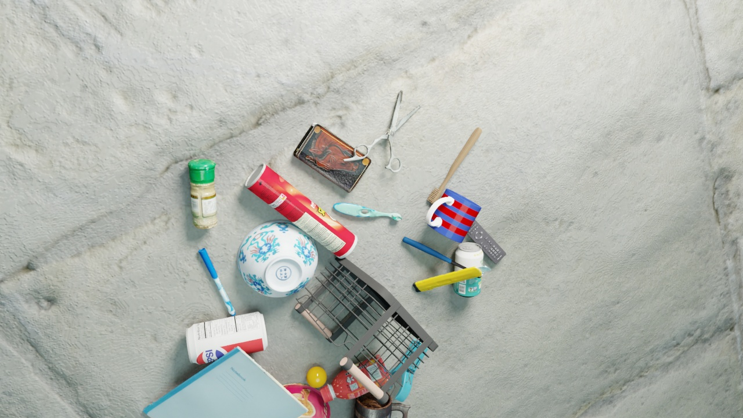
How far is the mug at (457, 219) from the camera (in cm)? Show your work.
Edges: (430, 205), (471, 227)
True size across the line of sight ≈ 8.5 cm
Apparent size = √((471 - 430)² + (227 - 205)²) = 47 px
Focal length ≈ 530 px
Distance from the camera = focal length × true size / apparent size = 530 × 8.5 / 47 = 95.9 cm
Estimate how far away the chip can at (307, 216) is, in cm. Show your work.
Edges: (252, 173), (351, 251)
True size across the line of sight ≈ 21.8 cm
Apparent size = √((351 - 252)² + (251 - 173)²) = 126 px
Distance from the camera = focal length × true size / apparent size = 530 × 21.8 / 126 = 91.7 cm
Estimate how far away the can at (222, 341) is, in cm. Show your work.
Edges: (186, 346), (266, 330)
True size across the line of sight ≈ 14.4 cm
Apparent size = √((266 - 186)² + (346 - 330)²) = 82 px
Distance from the camera = focal length × true size / apparent size = 530 × 14.4 / 82 = 93.1 cm
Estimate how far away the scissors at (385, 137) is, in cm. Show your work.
Edges: (402, 90), (343, 161)
True size across the line of sight ≈ 15.9 cm
Apparent size = √((402 - 343)² + (161 - 90)²) = 92 px
Distance from the camera = focal length × true size / apparent size = 530 × 15.9 / 92 = 91.6 cm
